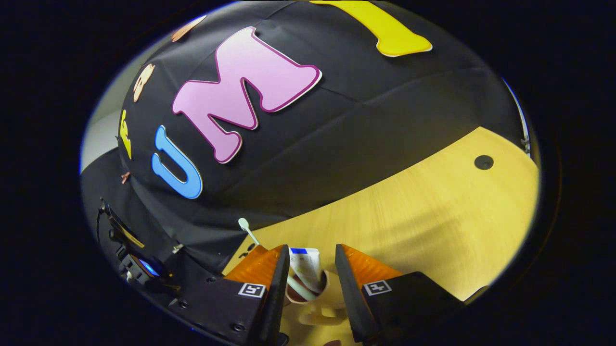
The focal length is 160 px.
Which object has the greater depth, point [339, 63] or point [212, 198]? Tell me briefly. Between point [339, 63] and point [212, 198], the greater distance from the camera belongs to point [212, 198].
dist point [282, 240] to point [339, 63]? A rough figure will do. Tell me briefly. A straight line from point [282, 240] to point [339, 63] would be 58cm long.
So how far away from us is point [362, 156] in this picture? A rough figure will do. Tell me briefly. Relative to the camera, point [362, 156] sits at a depth of 34cm.
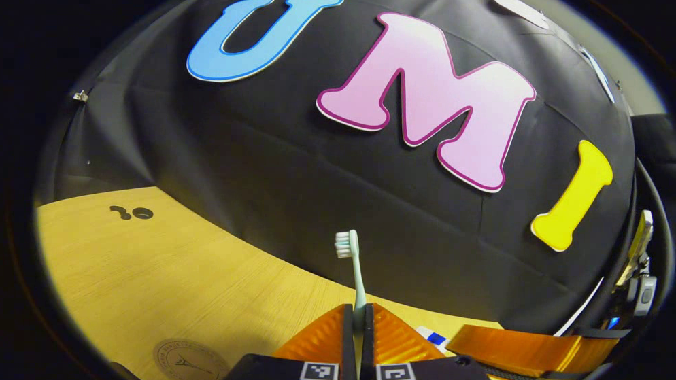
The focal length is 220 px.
dist point [447, 241] to point [266, 83]? A rough figure will do. Tell me briefly. A straight line from point [447, 241] to point [266, 83] would be 50cm long.
So how far away from us is point [266, 83] in this picture? A rough figure will do. Tell me briefly. Relative to the camera, point [266, 83] sits at a depth of 35cm.
